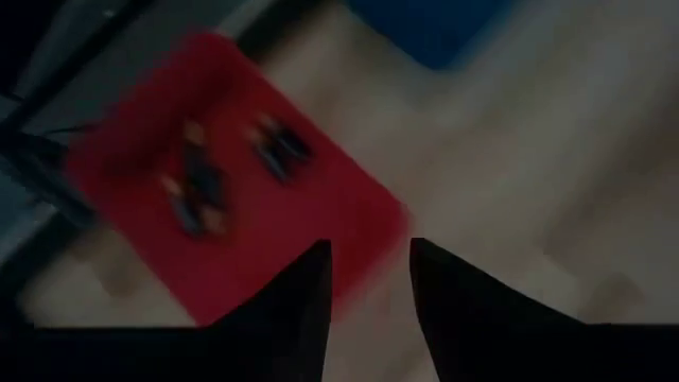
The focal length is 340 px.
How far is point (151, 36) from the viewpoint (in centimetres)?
28.7

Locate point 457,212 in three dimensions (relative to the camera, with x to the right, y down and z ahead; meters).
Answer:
(0.082, 0.013, 0.244)

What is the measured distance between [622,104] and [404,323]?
8.76 inches

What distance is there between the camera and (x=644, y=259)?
0.230 metres

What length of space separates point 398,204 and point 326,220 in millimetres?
53

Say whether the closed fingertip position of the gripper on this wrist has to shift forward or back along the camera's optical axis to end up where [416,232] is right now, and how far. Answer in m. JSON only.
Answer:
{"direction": "forward", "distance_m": 0.135}

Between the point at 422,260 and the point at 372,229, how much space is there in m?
0.156

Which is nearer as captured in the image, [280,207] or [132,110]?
[132,110]

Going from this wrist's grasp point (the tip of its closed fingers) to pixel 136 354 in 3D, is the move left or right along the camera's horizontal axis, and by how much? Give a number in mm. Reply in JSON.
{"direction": "left", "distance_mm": 31}

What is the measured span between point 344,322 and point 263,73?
0.198 m

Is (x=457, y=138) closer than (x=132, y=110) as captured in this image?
No

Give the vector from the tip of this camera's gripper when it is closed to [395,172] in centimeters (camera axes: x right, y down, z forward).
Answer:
(2.9, -3.5, 14.2)

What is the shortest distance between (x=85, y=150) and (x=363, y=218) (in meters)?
0.183

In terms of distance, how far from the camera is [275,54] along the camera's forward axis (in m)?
0.275

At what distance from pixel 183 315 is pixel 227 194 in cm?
9.4

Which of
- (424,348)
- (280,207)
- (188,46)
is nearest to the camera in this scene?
(188,46)

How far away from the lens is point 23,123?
0.282 metres

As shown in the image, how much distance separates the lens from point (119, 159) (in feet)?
0.775

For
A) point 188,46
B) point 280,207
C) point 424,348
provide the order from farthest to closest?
point 280,207, point 424,348, point 188,46

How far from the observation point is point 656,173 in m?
0.238

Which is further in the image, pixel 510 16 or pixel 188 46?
pixel 510 16

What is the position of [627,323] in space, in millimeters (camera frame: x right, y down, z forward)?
(188, 85, 224)

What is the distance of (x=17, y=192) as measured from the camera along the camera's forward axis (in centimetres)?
27.2

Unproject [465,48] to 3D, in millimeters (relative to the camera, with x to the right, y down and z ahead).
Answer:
(94, -112, 262)

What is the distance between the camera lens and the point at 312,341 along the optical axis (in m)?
0.070

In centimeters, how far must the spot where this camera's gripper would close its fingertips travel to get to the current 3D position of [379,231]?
13.8

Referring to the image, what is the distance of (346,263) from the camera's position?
24.5 cm
